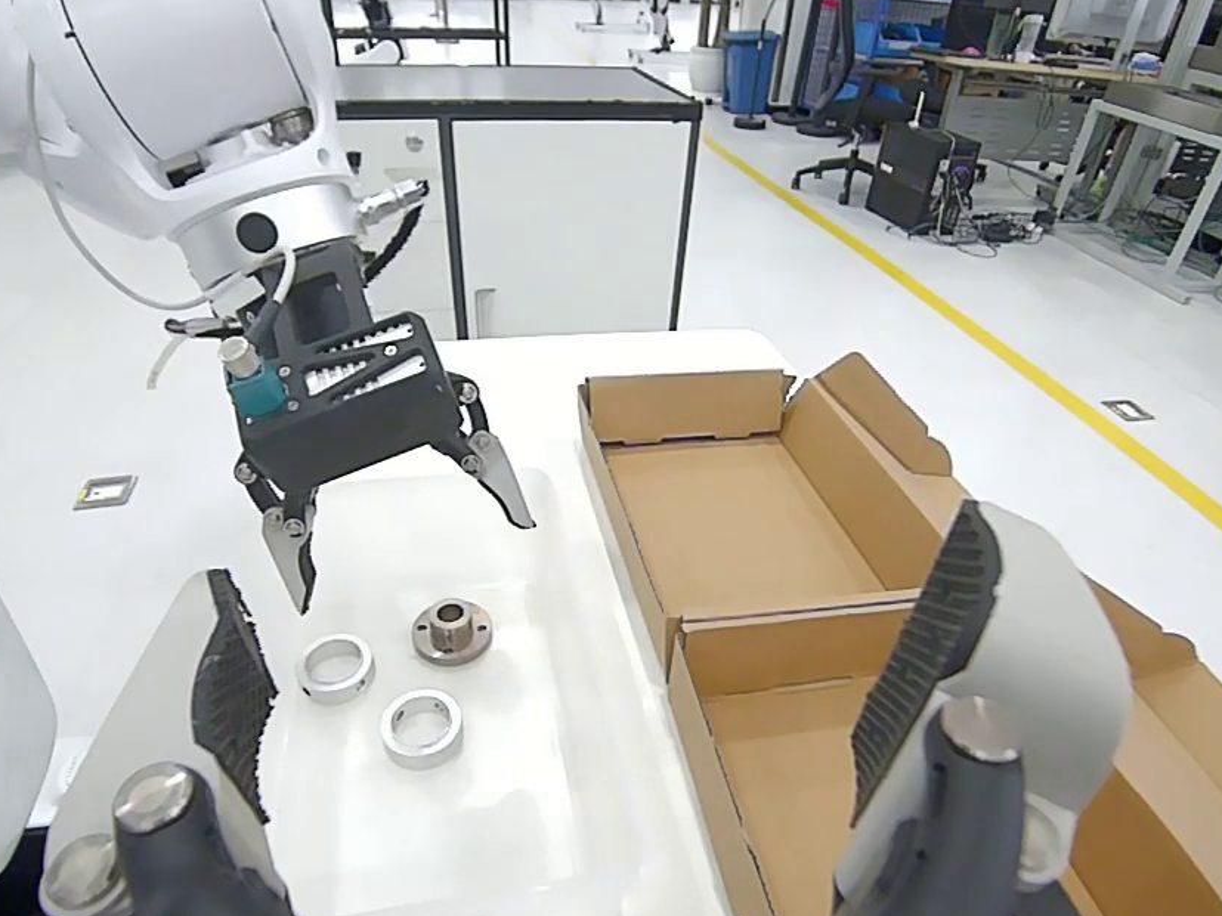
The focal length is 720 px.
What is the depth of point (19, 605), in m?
1.368
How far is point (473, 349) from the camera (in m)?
0.858
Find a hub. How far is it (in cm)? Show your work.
Pixel: (454, 633)
Edge pixels: (412, 633), (492, 633)
Apparent span = 492 - 412 = 80 px
True span ≈ 5.6 cm
Depth = focal length · true span / apparent span = 720 · 5.6 / 80 = 50.4 cm
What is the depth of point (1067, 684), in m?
0.079
